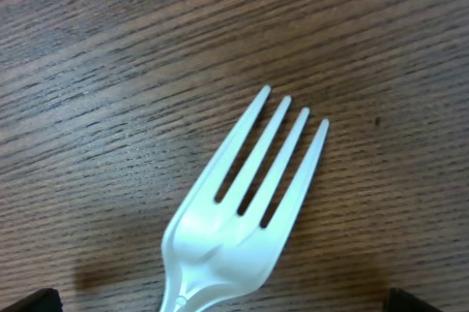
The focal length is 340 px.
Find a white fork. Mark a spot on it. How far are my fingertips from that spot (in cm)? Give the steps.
Where the fingertips would meet: pixel (221, 305), depth ≈ 9.5 cm
White fork: pixel (220, 251), depth ≈ 9.6 cm
Ahead = object depth - fingertip depth = 9.6 - 9.5 = 0.1 cm
Right of the fingertips ≈ 0.0 cm
Down from the fingertips ≈ -1.5 cm
Distance = sqrt(ahead^2 + right^2 + down^2) = sqrt(0.1^2 + 0.0^2 + (-1.5)^2) = 1.5 cm
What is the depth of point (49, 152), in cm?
9.9
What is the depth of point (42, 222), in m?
0.103
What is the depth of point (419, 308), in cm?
7.9
